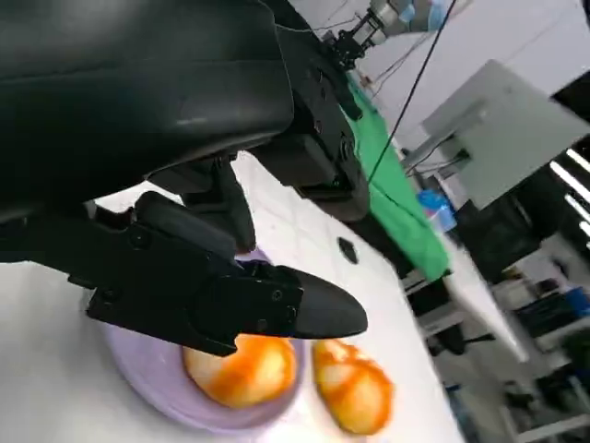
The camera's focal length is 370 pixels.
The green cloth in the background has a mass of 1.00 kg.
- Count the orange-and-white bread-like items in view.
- There are two orange-and-white bread-like items.
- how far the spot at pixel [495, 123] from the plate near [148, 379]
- 123 cm
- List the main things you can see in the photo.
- A black gripper, a purple plate, orange-and-white bread-like items, a white tabletop and a green cloth are in view.
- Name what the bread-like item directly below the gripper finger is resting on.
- A purple plate
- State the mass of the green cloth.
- The green cloth has a mass of 1.00 kg.
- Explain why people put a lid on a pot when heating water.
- A lid keeps heat in so the water boils sooner.
